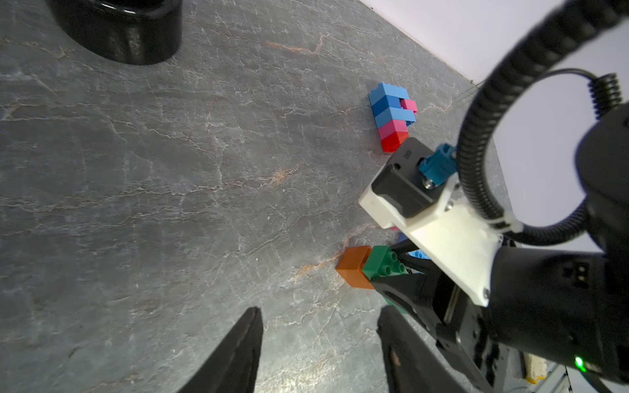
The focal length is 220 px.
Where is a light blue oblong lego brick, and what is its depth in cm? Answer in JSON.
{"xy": [391, 113], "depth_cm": 34.1}
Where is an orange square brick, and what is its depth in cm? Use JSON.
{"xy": [350, 266], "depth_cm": 23.8}
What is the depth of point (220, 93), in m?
0.23
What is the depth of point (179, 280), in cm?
17.9
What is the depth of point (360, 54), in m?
0.39
